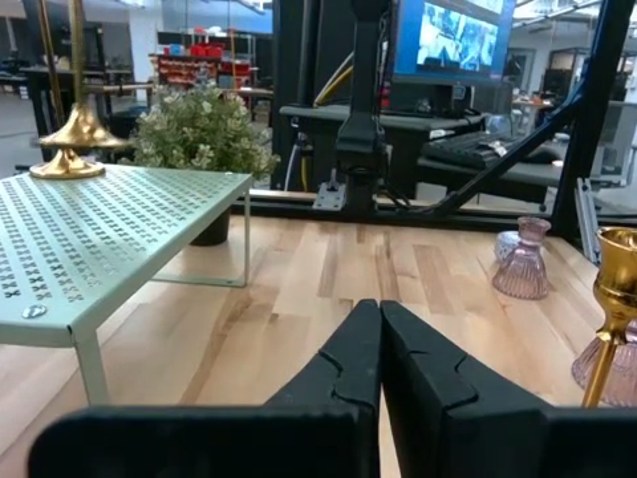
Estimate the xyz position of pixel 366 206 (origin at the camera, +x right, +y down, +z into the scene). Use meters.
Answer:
(0.085, -0.056, 0.743)

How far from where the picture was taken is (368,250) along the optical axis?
63.1 centimetres

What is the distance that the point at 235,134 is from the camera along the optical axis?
597 mm

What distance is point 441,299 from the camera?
51.1 cm

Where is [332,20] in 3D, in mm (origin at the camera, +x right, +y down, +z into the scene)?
(42, -636, 1251)

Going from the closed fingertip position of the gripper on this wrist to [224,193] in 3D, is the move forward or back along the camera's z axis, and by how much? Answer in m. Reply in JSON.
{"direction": "forward", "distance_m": 0.301}

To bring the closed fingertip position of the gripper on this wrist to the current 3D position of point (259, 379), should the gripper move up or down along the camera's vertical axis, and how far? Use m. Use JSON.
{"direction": "down", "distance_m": 0.102}

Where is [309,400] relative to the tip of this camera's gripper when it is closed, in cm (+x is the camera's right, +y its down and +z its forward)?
(-1.7, 0.2, -4.9)

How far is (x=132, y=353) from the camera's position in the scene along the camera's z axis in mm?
402

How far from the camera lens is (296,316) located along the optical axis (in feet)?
1.521

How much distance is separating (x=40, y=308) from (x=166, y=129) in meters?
0.419

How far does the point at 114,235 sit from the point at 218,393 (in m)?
0.153

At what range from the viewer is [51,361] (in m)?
0.391

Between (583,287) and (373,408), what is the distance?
59.7 cm

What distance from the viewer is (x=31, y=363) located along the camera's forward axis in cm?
38.9

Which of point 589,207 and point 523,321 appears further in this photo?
point 589,207

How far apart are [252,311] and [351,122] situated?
378mm

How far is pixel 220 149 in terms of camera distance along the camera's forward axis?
1.945ft

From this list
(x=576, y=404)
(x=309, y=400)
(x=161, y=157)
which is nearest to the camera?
(x=309, y=400)

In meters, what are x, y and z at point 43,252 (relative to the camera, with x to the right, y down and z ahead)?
(-0.167, 0.009, 0.268)

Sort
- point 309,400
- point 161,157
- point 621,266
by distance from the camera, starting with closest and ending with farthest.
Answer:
point 309,400, point 621,266, point 161,157

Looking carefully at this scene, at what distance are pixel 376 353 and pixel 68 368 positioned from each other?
1.295 ft

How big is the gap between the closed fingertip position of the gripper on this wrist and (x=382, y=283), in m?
0.437

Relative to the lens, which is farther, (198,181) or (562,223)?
(562,223)

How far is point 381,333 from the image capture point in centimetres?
8.5

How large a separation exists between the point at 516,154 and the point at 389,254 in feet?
0.981

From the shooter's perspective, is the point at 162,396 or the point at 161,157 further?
the point at 161,157
